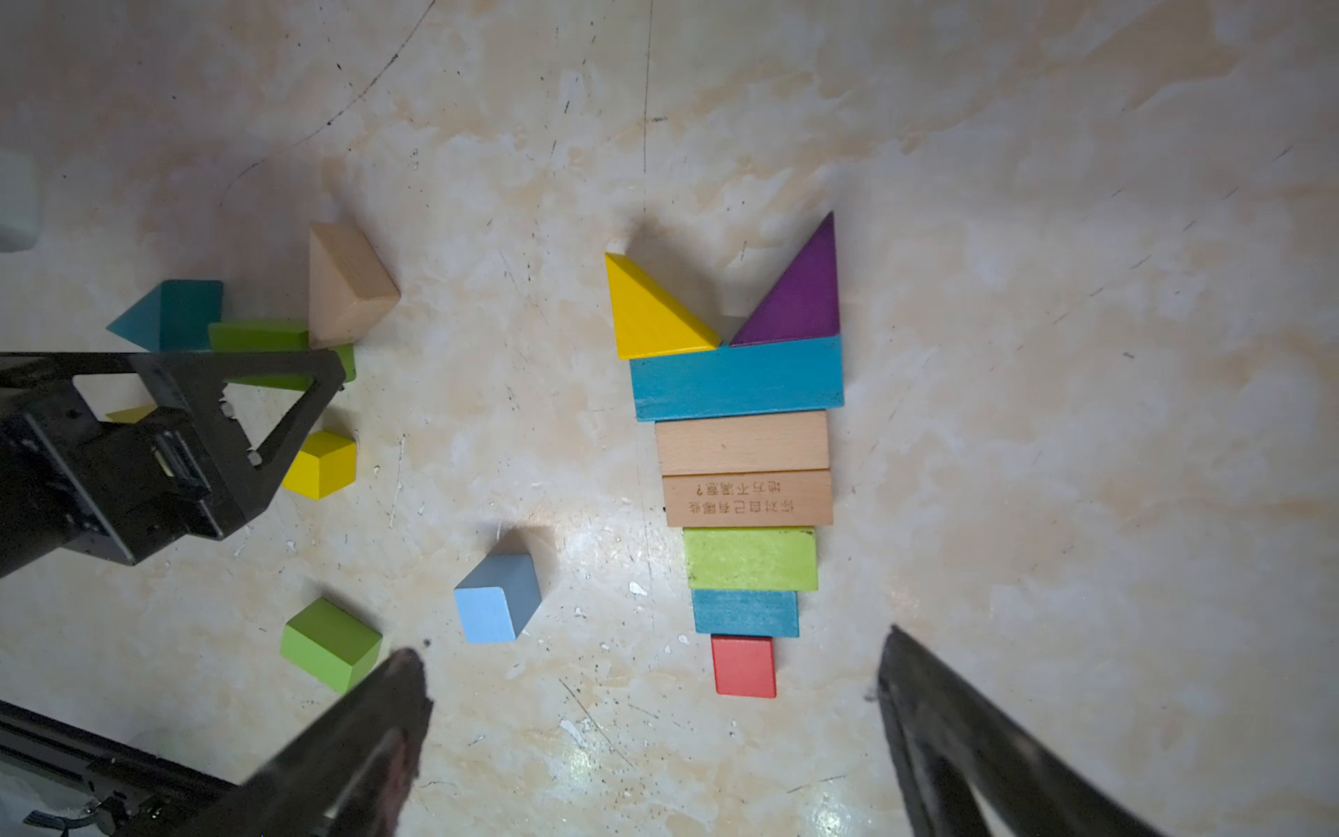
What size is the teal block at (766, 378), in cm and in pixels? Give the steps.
Physical span ≈ 8.9 cm
Endpoints: (633, 391), (842, 371)
Apparent span = √((842 − 633)² + (391 − 371)²) = 210 px
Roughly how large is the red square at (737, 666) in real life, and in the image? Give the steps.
Physical span ≈ 2.9 cm
Endpoints: (714, 666), (774, 666)
Apparent span = 774 − 714 = 60 px
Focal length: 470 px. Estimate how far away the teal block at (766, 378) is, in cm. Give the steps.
Distance = focal length × physical span / apparent span = 470 × 8.9 / 210 = 19.9 cm
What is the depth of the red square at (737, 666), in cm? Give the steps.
Distance = focal length × physical span / apparent span = 470 × 2.9 / 60 = 22.7 cm
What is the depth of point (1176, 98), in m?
0.16
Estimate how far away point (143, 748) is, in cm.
39.6
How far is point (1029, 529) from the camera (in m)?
0.20
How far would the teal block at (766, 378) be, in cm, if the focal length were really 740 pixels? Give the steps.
Distance = focal length × physical span / apparent span = 740 × 8.9 / 210 = 31.4 cm
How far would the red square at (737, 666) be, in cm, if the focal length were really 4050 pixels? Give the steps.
Distance = focal length × physical span / apparent span = 4050 × 2.9 / 60 = 195.8 cm
